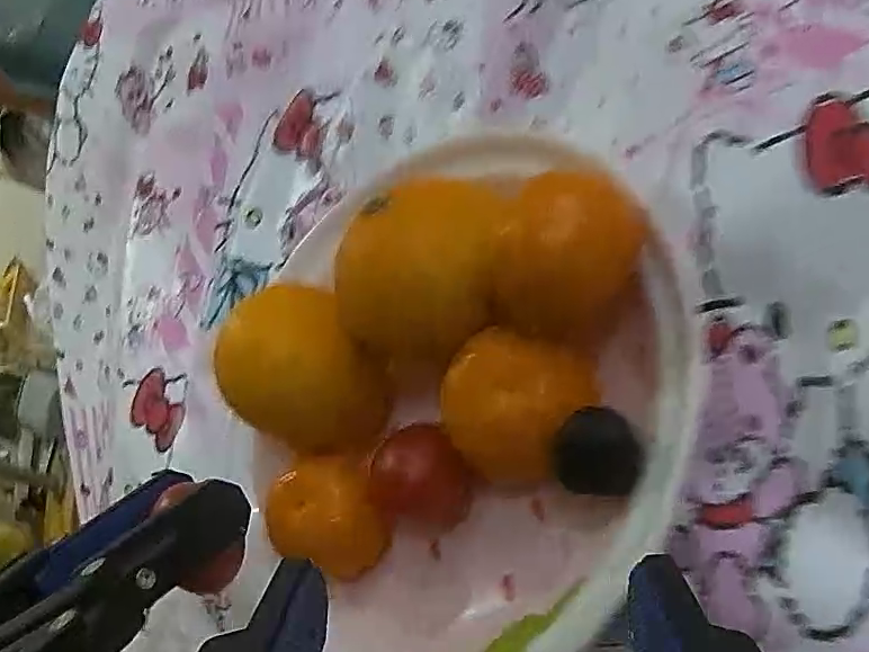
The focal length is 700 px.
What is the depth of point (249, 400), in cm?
22.5
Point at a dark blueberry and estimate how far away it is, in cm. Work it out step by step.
Position in the image: (599, 457)
Edges: (553, 452), (643, 452)
Apparent size = 643 - 553 = 90 px
Real size ≈ 2.3 cm
Depth = focal length * real size / apparent size = 700 * 2.3 / 90 = 17.9 cm
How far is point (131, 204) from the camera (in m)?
0.422
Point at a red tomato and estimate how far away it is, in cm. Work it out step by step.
Position in the image: (418, 467)
Edges: (389, 436), (450, 528)
Apparent size = sqrt((450 - 389)^2 + (528 - 436)^2) = 110 px
Real size ≈ 3.5 cm
Depth = focal length * real size / apparent size = 700 * 3.5 / 110 = 22.3 cm
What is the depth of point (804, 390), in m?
0.154
